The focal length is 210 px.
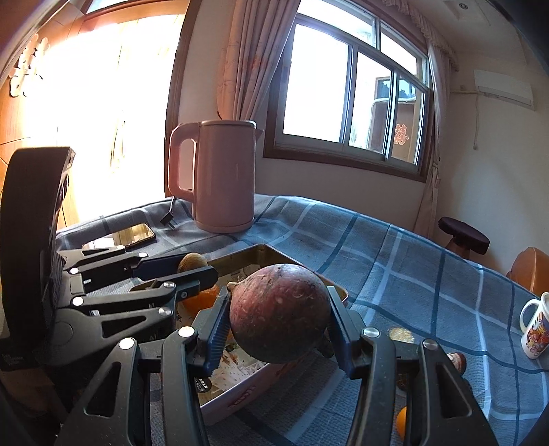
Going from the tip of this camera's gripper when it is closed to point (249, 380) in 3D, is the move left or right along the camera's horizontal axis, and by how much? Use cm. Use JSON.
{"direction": "left", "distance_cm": 2.0}

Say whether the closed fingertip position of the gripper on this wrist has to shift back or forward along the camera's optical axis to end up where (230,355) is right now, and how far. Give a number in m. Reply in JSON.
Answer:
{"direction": "forward", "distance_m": 0.051}

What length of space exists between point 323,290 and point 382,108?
193.1cm

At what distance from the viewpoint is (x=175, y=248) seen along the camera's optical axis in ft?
1.098

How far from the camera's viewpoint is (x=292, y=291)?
83 mm

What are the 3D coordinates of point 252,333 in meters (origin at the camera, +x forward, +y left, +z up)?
(0.079, 0.010, -0.039)

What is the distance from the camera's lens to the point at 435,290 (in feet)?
0.913

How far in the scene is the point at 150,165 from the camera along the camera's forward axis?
37.79 inches

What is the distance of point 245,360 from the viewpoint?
177 millimetres

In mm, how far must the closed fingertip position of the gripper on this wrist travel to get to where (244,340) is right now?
51

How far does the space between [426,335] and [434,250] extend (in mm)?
190

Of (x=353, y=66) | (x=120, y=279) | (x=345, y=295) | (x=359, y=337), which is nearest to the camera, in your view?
(x=359, y=337)

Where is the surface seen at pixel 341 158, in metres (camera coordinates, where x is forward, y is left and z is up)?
(1.328, -0.442, 0.534)

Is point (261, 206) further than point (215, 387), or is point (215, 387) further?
point (261, 206)

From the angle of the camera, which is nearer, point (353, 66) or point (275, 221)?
point (275, 221)

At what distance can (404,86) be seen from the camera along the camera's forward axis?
1.360 meters

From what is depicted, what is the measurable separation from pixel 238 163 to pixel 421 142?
2203 millimetres

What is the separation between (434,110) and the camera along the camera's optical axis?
1424 mm

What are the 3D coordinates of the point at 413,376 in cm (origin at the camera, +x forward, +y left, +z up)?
(5.4, -5.2, -5.3)

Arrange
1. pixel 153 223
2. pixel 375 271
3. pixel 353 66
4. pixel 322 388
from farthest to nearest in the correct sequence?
1. pixel 353 66
2. pixel 153 223
3. pixel 375 271
4. pixel 322 388

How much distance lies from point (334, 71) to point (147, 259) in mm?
1616

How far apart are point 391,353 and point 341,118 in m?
1.598

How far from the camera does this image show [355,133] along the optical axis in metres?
1.408

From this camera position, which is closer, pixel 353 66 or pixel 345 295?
pixel 345 295

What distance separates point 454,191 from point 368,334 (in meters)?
2.627

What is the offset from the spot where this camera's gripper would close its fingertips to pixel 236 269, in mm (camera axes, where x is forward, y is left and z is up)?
(160, 58, -9)

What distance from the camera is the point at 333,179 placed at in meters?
1.382
